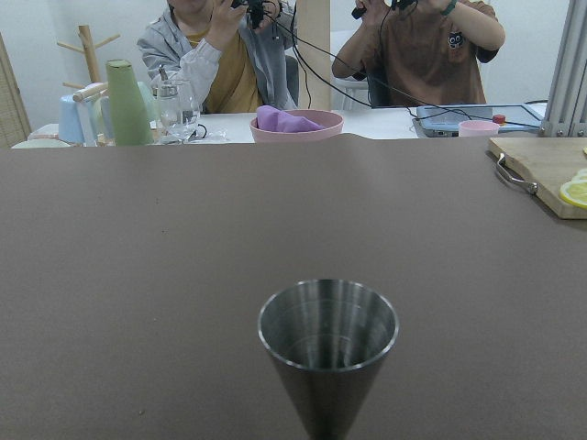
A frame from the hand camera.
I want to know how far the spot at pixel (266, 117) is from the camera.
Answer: 35.2 inches
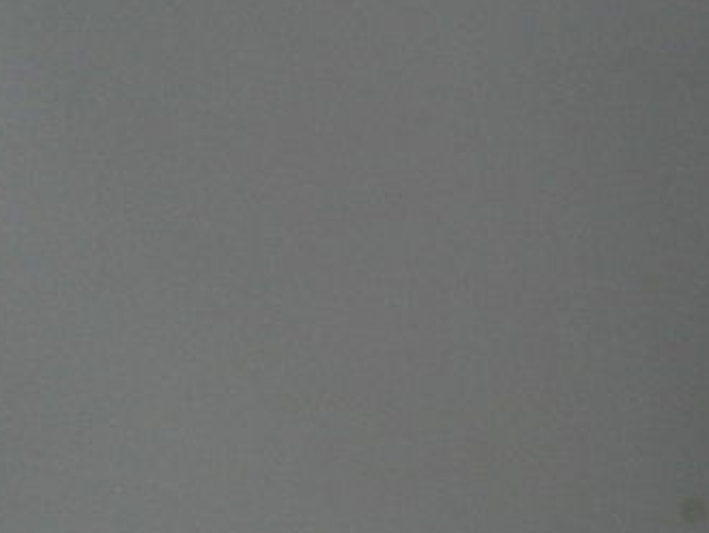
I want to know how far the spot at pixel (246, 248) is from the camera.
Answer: 15.9 inches
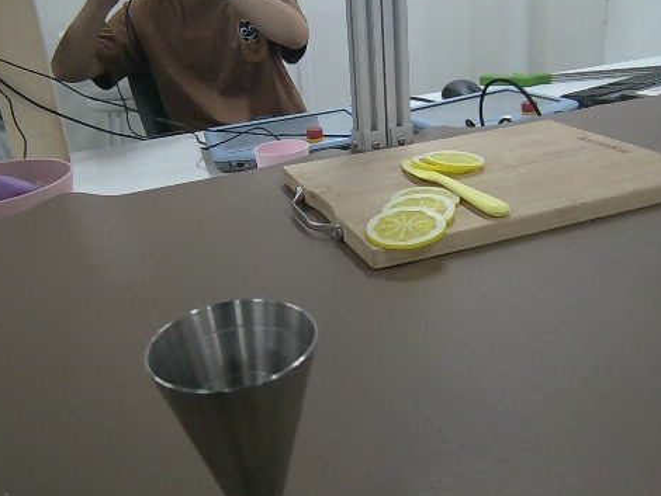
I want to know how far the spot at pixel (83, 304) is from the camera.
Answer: 18.3 inches
